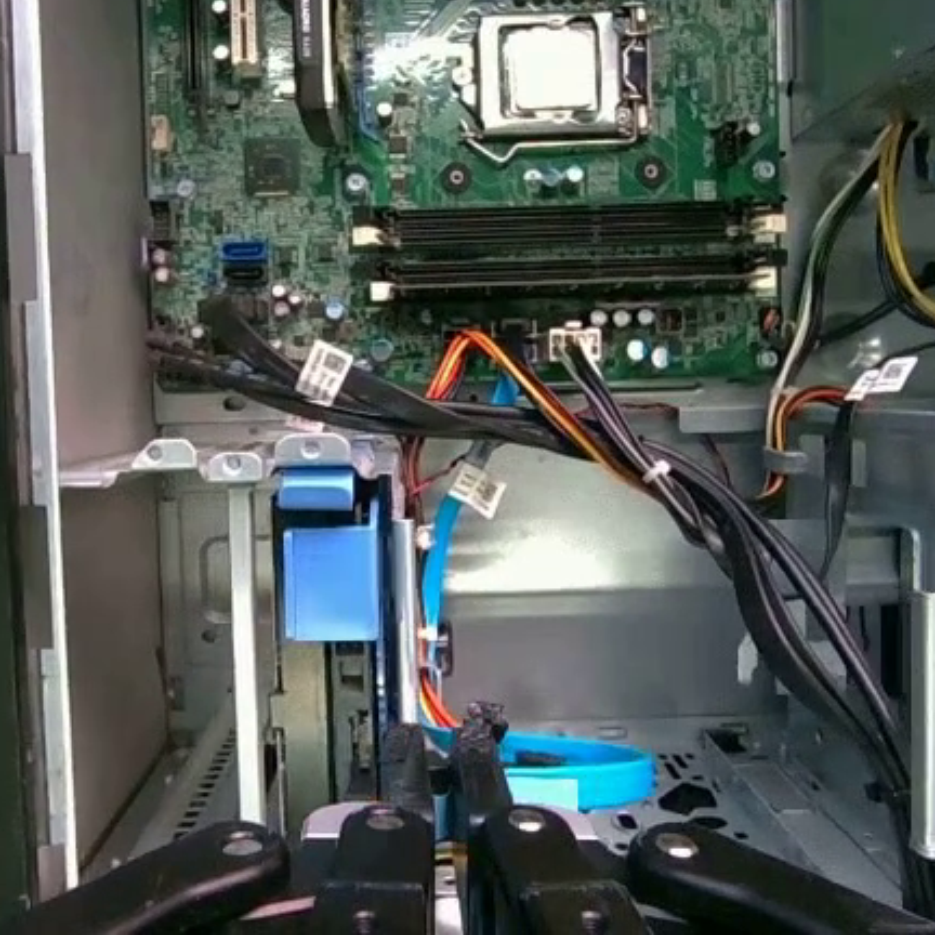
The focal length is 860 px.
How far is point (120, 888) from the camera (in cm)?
9.8
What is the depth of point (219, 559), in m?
0.357
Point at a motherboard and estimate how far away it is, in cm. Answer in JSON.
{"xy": [442, 113], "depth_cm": 33.4}
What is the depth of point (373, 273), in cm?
32.0
